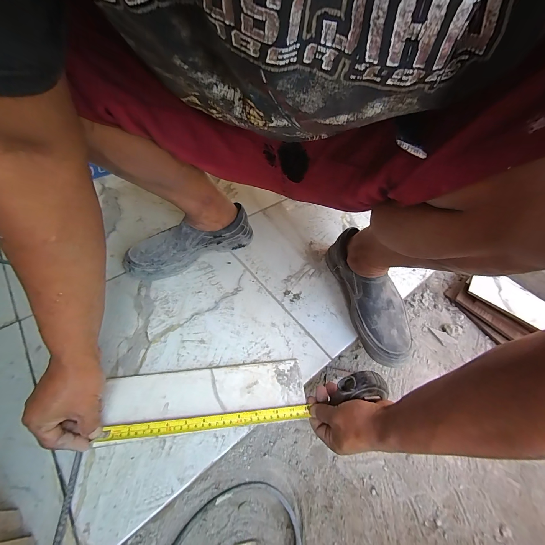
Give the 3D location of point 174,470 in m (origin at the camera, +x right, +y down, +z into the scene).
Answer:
(-0.133, 0.268, 0.370)

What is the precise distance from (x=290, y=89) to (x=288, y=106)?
0.01m

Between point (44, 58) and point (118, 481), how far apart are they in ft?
1.51

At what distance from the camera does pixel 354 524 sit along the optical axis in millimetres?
406

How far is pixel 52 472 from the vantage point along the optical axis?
1.190 feet

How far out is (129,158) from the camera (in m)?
0.34

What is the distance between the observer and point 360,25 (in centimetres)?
12.2

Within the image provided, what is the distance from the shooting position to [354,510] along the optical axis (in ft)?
1.36

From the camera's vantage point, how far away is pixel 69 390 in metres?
0.33

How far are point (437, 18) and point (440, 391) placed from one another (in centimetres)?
28.8

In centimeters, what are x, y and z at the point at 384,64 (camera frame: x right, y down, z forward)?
(5.4, -10.0, 13.1)

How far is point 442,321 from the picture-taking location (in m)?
0.63

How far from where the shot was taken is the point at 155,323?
0.51 meters

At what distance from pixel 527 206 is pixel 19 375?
66.3 centimetres

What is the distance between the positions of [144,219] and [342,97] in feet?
2.11

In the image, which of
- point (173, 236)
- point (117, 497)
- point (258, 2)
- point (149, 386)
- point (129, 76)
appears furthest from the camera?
point (173, 236)

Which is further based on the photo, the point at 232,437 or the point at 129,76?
the point at 232,437

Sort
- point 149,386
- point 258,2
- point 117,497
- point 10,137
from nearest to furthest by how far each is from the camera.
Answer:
point 258,2 < point 10,137 < point 117,497 < point 149,386

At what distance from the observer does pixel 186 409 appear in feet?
1.34

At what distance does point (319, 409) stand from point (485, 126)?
1.236 feet

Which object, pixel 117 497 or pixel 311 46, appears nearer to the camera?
pixel 311 46

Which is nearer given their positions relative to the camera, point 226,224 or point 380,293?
point 380,293

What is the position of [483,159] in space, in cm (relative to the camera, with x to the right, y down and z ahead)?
(13.1, -7.0, 17.0)
